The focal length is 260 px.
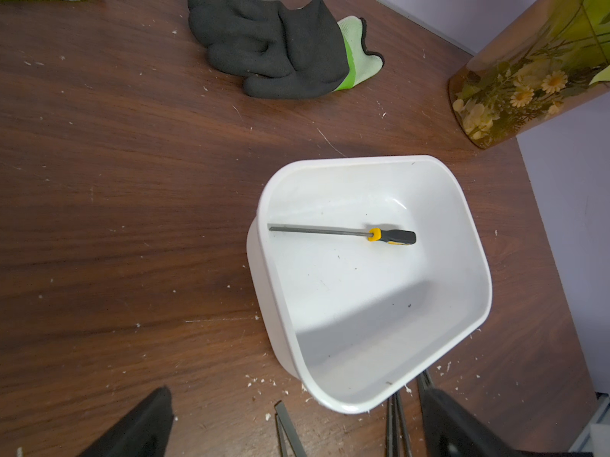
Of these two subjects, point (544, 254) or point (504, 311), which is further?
point (544, 254)

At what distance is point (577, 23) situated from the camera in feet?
1.147

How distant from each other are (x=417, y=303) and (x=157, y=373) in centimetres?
26.0

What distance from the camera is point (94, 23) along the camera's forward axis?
0.202 meters

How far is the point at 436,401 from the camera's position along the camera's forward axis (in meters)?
0.080

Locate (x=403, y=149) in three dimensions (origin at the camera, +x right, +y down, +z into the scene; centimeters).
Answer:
(13.6, -10.2, 37.3)

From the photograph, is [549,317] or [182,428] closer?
[182,428]

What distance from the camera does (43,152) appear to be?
0.163m

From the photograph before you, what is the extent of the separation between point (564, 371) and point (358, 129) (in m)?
0.553

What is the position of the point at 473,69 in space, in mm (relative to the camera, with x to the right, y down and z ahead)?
(281, -247, 462)

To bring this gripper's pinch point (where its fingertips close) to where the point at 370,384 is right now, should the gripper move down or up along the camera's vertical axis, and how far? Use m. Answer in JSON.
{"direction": "down", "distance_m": 0.039}

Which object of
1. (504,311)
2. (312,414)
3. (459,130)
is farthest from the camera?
(459,130)

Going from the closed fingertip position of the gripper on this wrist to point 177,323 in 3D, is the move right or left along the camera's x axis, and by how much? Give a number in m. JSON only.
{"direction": "left", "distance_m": 0.087}

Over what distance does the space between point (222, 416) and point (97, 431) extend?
0.073 metres

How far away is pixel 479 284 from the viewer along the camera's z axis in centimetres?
27.0

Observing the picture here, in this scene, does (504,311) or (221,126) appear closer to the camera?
(221,126)

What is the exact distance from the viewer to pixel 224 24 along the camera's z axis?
0.781ft

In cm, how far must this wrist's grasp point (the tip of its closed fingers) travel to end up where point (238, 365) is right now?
11.3

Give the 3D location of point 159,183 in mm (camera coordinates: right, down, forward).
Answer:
(-111, -31, 194)

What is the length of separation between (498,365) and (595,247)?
383 mm

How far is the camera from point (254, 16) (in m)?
0.260

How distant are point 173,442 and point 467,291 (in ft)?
0.956

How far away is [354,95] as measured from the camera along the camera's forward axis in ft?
1.136

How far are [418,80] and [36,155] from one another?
0.488m

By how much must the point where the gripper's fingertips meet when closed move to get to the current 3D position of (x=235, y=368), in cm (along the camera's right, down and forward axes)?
(-4.9, 4.2, 9.3)

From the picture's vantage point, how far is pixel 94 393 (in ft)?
0.464

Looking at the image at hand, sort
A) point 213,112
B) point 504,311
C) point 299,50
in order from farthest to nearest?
point 504,311 > point 299,50 > point 213,112
